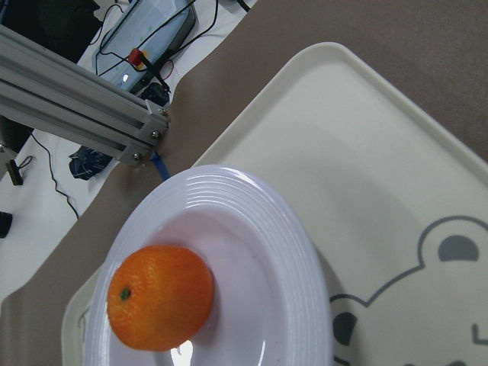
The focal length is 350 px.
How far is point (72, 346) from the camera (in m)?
0.36
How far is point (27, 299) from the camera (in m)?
0.47
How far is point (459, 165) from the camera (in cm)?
17.9
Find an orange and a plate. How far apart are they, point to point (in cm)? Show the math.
Orange: at (160, 296), depth ≈ 19.5 cm
Plate: at (253, 258), depth ≈ 20.7 cm
Offset across the image ≈ 5.5 cm
Depth offset = 20.7 - 19.5 = 1.2 cm
Total distance = √(offset across the image² + depth offset²) = √(5.5² + 1.2²) = 5.6 cm
